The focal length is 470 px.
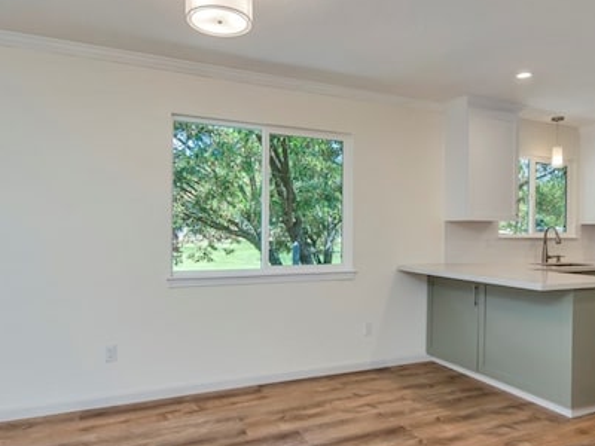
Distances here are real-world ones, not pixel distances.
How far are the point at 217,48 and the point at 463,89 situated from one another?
6.84 ft

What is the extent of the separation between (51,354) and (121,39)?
210 centimetres

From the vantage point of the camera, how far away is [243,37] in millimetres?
3059

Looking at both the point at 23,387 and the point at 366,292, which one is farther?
the point at 366,292

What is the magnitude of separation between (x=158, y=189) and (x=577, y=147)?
458cm

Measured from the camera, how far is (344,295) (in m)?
4.08

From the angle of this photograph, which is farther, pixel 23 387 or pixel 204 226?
pixel 204 226

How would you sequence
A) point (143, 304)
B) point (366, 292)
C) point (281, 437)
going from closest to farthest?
point (281, 437)
point (143, 304)
point (366, 292)

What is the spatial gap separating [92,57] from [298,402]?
9.08ft

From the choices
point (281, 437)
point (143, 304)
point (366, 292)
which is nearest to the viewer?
point (281, 437)

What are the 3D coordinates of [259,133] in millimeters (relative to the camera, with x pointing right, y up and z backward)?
(-298, 727, -3904)

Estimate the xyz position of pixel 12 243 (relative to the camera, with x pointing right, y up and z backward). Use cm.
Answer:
(-180, -13, -316)

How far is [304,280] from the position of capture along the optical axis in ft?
13.0

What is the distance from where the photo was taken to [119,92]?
341 cm

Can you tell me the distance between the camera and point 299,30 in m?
2.90

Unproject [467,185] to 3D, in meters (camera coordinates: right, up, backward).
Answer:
(1.57, 0.35, -4.25)

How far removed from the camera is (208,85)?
366 cm

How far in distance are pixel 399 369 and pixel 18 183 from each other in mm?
3260

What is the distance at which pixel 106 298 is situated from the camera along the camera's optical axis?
11.0ft

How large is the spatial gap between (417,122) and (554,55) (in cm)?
142

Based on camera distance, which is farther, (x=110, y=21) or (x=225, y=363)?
(x=225, y=363)

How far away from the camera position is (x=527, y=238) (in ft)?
16.1

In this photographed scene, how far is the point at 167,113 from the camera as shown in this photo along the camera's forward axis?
11.6 feet
